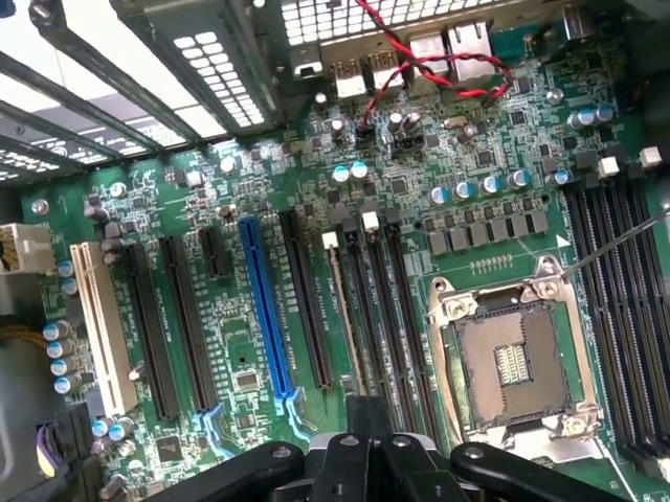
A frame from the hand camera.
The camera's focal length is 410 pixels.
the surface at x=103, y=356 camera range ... 0.198 meters
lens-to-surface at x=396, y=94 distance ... 0.208 meters
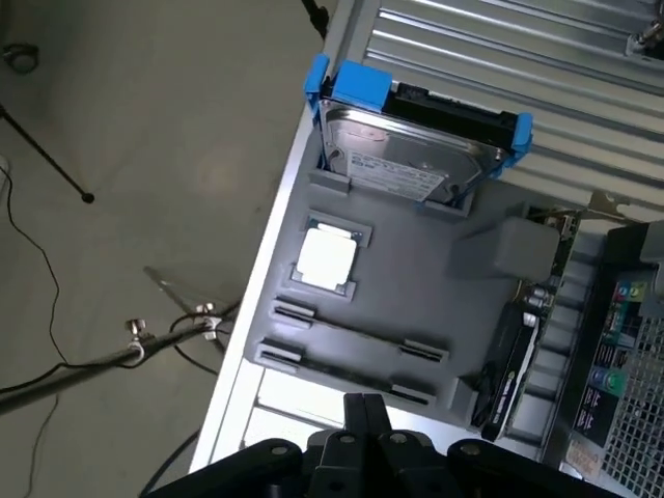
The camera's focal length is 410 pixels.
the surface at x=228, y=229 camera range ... 1.228 meters
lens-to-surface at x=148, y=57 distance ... 1.271 meters
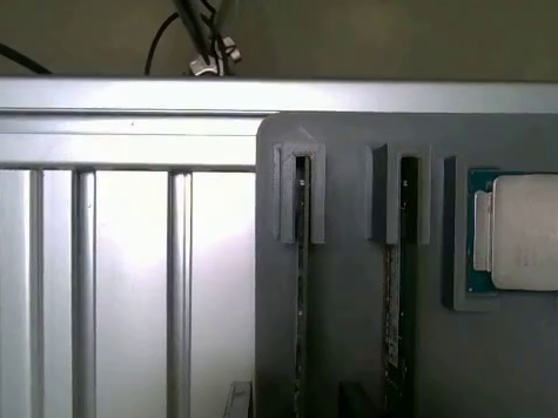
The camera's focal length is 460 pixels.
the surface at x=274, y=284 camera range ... 0.180 meters
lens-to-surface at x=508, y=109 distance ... 0.187 meters
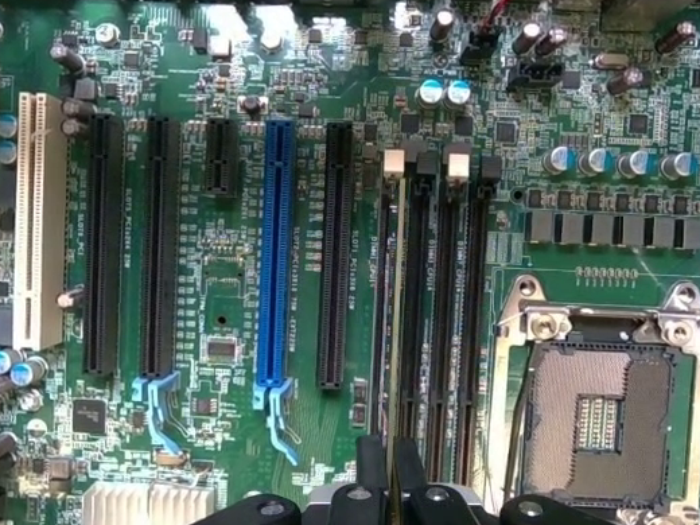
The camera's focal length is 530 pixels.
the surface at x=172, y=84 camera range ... 0.186 meters
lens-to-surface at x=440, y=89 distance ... 0.176 meters
